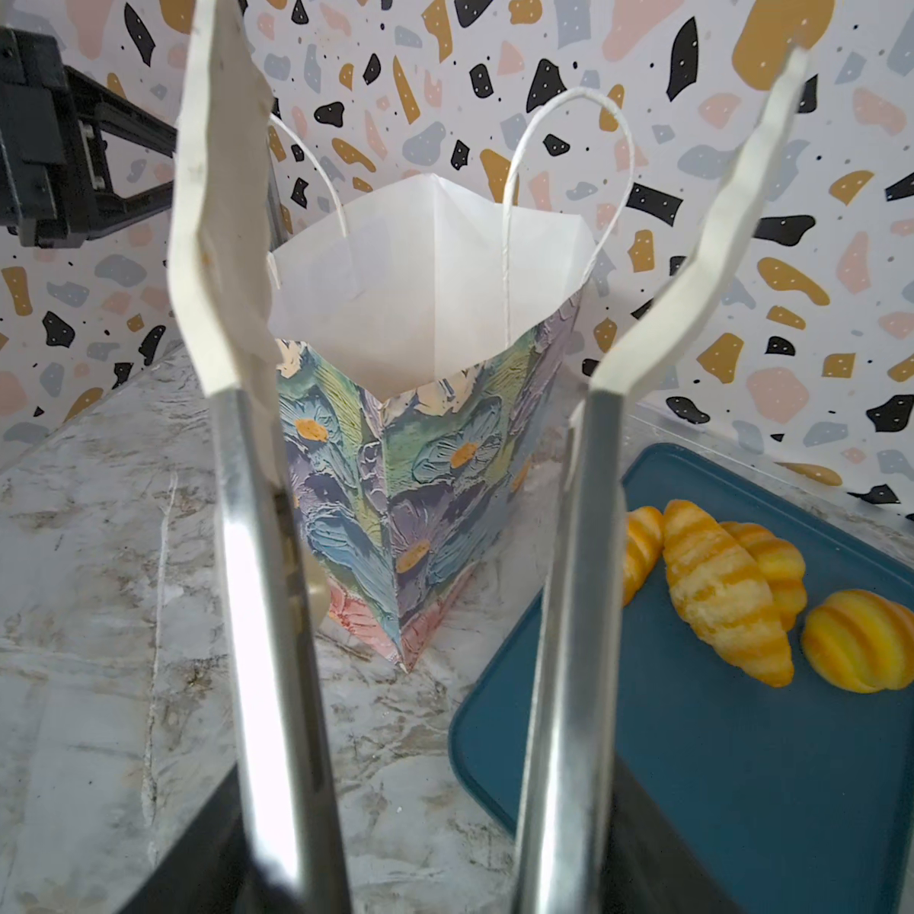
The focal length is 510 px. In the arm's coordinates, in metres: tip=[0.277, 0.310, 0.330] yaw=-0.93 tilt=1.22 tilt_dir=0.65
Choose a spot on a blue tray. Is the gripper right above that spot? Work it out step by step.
Blue tray: at (783, 775)
Going straight down, the gripper lands at: (433, 903)
Offset right in the image ≈ 0.245 m
Offset up in the image ≈ 0.061 m
Image right, in the arm's axes = (cos(yaw), sin(yaw)) = (cos(-0.93), sin(-0.93)) = (0.598, -0.802)
Image up, in the arm's axes = (-sin(yaw), cos(yaw)) = (0.802, 0.598)
Move = offset right × image right + offset up × image up = 0.245 × (0.598, -0.802) + 0.061 × (0.802, 0.598) = (0.195, -0.160) m
Target = tip + move = (0.277, 0.310) + (0.195, -0.160) = (0.472, 0.150) m
Distance to move = √(0.195² + (-0.160)²) = 0.252 m
Lined up (within 0.02 m)? 0.252 ≥ 0.02, so no
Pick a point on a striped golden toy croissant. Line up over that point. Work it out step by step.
Striped golden toy croissant: at (722, 595)
Going straight down, the gripper lands at: (433, 903)
Offset right in the image ≈ 0.216 m
Offset up in the image ≈ 0.158 m
Image right, in the arm's axes = (cos(yaw), sin(yaw)) = (cos(-0.93), sin(-0.93)) = (0.598, -0.802)
Image up, in the arm's axes = (-sin(yaw), cos(yaw)) = (0.802, 0.598)
Move = offset right × image right + offset up × image up = 0.216 × (0.598, -0.802) + 0.158 × (0.802, 0.598) = (0.256, -0.079) m
Target = tip + move = (0.277, 0.310) + (0.256, -0.079) = (0.533, 0.231) m
Distance to move = √(0.256² + (-0.079)²) = 0.268 m
Lined up before moving (within 0.02 m)? 0.268 ≥ 0.02, so no
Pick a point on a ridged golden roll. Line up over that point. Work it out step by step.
Ridged golden roll: at (864, 639)
Going straight down, the gripper lands at: (433, 903)
Offset right in the image ≈ 0.318 m
Offset up in the image ≈ 0.133 m
Image right, in the arm's axes = (cos(yaw), sin(yaw)) = (cos(-0.93), sin(-0.93)) = (0.598, -0.802)
Image up, in the arm's axes = (-sin(yaw), cos(yaw)) = (0.802, 0.598)
Move = offset right × image right + offset up × image up = 0.318 × (0.598, -0.802) + 0.133 × (0.802, 0.598) = (0.297, -0.176) m
Target = tip + move = (0.277, 0.310) + (0.297, -0.176) = (0.574, 0.134) m
Distance to move = √(0.297² + (-0.176)²) = 0.345 m
Lined up before moving (within 0.02 m)? 0.345 ≥ 0.02, so no
